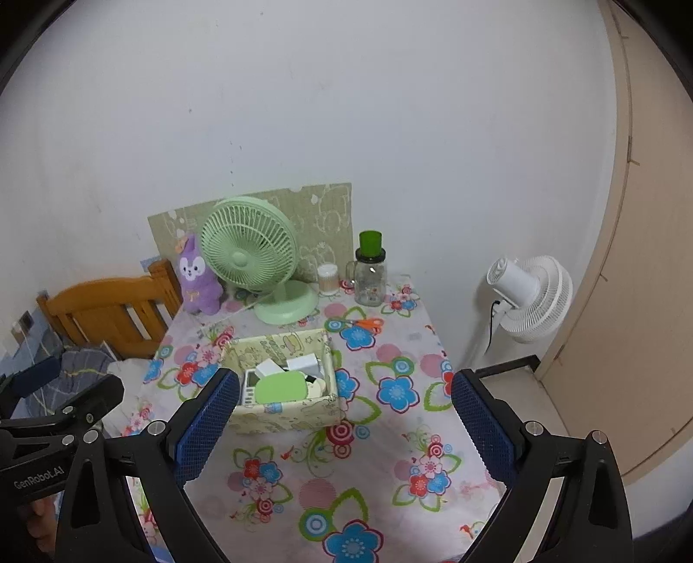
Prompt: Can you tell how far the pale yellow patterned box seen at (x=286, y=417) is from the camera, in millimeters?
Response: About 377 mm

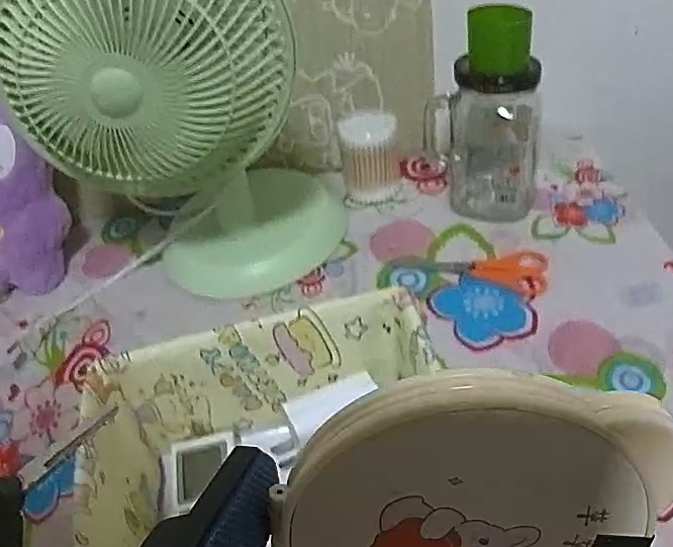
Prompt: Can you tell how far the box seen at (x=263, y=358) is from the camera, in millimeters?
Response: About 362 mm

